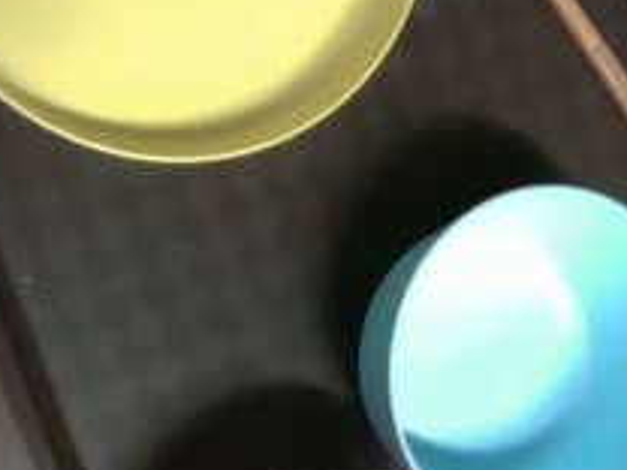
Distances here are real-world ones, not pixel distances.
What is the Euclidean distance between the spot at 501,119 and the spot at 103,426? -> The distance is about 189 mm.
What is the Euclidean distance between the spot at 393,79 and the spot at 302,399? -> The distance is about 121 mm.
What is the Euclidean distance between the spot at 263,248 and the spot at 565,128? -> The distance is about 132 mm.
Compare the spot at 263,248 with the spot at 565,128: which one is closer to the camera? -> It looks like the spot at 263,248 is nearer.
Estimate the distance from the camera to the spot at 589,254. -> Around 381 mm.
